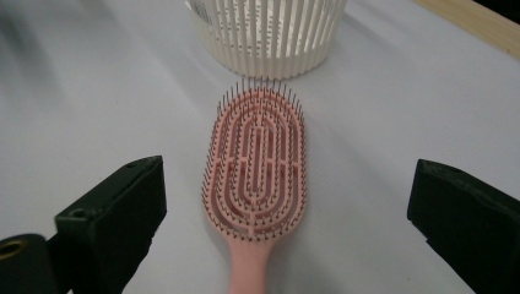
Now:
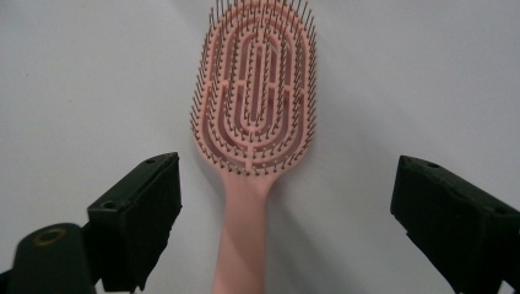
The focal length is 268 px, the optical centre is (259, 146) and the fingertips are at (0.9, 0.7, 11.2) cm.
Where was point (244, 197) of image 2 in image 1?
[247, 260]
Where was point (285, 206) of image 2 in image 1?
[284, 269]
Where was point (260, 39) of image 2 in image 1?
[259, 123]
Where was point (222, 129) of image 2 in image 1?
[228, 200]
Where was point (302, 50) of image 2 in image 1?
[294, 130]
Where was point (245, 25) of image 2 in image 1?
[247, 112]
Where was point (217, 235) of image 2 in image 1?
out of view
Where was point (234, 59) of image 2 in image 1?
[238, 139]
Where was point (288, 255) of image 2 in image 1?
out of view
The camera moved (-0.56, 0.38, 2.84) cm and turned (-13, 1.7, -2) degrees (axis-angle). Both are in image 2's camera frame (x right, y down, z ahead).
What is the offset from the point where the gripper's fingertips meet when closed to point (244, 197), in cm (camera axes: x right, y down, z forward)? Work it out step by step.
Match in image 1: (247, 260)
Lens distortion: small
Without the rotation = (247, 260) rotated by (13, -1.7, 2) degrees = (237, 193)
Shift in x = 237 − 244 = -7 px, too small to triangulate
Estimated depth ≈ 13.4 cm
Right of the camera = (x − centre x) × depth ÷ focal length = (244 − 259) × 13.4 ÷ 268 = -0.8 cm
Down from the camera = (y − centre y) × depth ÷ focal length = (197 − 146) × 13.4 ÷ 268 = 2.5 cm
Offset = (right, down, depth) − fingertips = (-0.8, 2.5, 13.4) − (0.9, 0.7, 11.2) = (-1.7, 1.8, 2.2) cm
Would the fingertips close on that exact spot? no
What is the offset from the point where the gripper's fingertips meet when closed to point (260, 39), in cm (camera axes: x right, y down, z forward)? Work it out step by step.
Match in image 1: (259, 123)
Lens distortion: small
Without the rotation = (259, 123) rotated by (13, -1.7, 2) degrees = (253, 59)
Shift in y = 59 − 39 = 20 px
Pixels from centre = 59 − 146 = -87 px
Depth = (focal length × move down − pixels from centre × move ahead) ÷ shift = (268 × 0.38 − (-87) × 2.84) ÷ 20 = (101.84 − (-247.08)) ÷ 20 = 348.92 ÷ 20 = 17.4 cm
Right of the camera = (x − centre x) × depth ÷ focal length = (260 − 259) × 17.4 ÷ 268 = 0.1 cm
Down from the camera = (y − centre y) × depth ÷ focal length = (39 − 146) × 17.4 ÷ 268 = -6.9 cm
Offset = (right, down, depth) − fingertips = (0.1, -6.9, 17.4) − (0.9, 0.7, 11.2) = (-0.8, -7.6, 6.2) cm
Would the fingertips close on that exact spot? no
